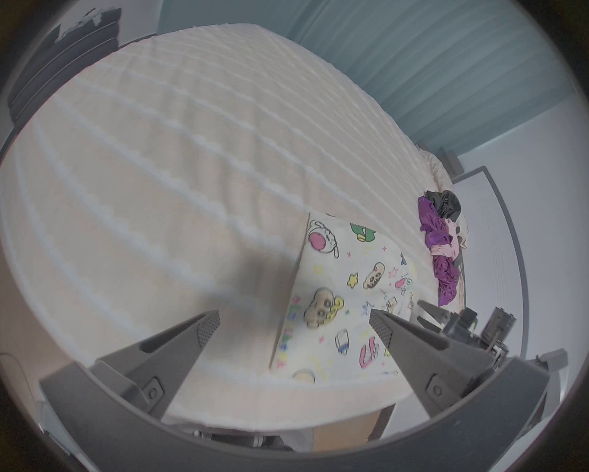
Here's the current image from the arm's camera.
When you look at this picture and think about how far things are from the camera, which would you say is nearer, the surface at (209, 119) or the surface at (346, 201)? the surface at (209, 119)
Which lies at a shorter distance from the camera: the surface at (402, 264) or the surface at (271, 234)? the surface at (271, 234)
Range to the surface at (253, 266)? about 17.9 cm
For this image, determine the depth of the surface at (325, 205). about 26.1 cm
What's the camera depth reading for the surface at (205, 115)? about 19.9 cm
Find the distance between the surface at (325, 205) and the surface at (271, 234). about 11.3 cm
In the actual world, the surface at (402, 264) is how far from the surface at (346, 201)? about 15.9 cm
